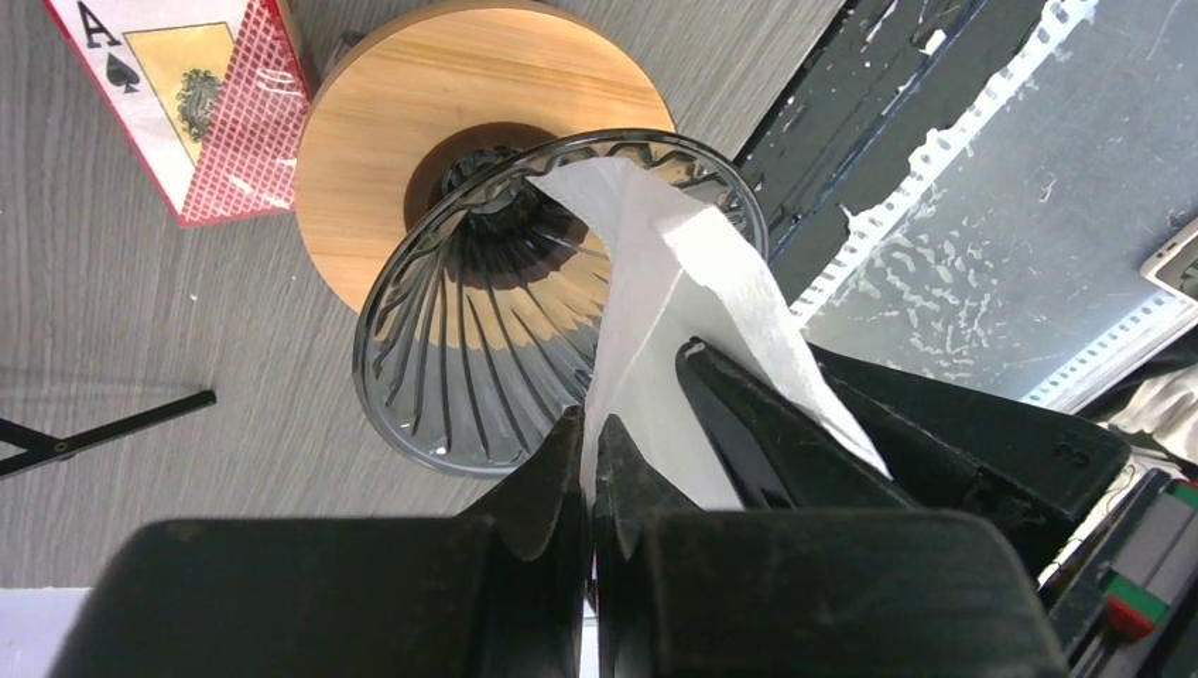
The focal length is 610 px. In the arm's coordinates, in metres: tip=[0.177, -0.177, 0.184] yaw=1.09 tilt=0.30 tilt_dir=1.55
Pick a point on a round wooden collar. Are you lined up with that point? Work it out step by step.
Round wooden collar: pixel (481, 74)
Going straight down, the gripper lands at: (526, 240)
Offset right in the image ~ -0.009 m
Offset up in the image ~ 0.058 m
Image right, in the arm's axes = (cos(yaw), sin(yaw)) = (cos(1.09), sin(1.09)) = (0.462, 0.887)
Image up, in the arm's axes = (-sin(yaw), cos(yaw)) = (-0.887, 0.462)
Move = offset right * image right + offset up * image up = -0.009 * (0.462, 0.887) + 0.058 * (-0.887, 0.462) = (-0.056, 0.019) m
New position = tip + move = (0.177, -0.177) + (-0.056, 0.019) = (0.121, -0.158) m
Distance to move = sqrt((-0.056)**2 + 0.019**2) = 0.059 m
Lined up (within 0.02 m)? 0.059 >= 0.02, so no
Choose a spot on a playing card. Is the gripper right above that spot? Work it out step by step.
Playing card: pixel (156, 45)
Going straight down, the gripper lands at: (526, 240)
Offset right in the image ~ -0.106 m
Offset up in the image ~ 0.053 m
Image right, in the arm's axes = (cos(yaw), sin(yaw)) = (cos(1.09), sin(1.09)) = (0.462, 0.887)
Image up, in the arm's axes = (-sin(yaw), cos(yaw)) = (-0.887, 0.462)
Move = offset right * image right + offset up * image up = -0.106 * (0.462, 0.887) + 0.053 * (-0.887, 0.462) = (-0.096, -0.070) m
New position = tip + move = (0.177, -0.177) + (-0.096, -0.070) = (0.081, -0.247) m
Distance to move = sqrt((-0.096)**2 + (-0.070)**2) = 0.119 m
Lined up (within 0.02 m)? 0.119 >= 0.02, so no
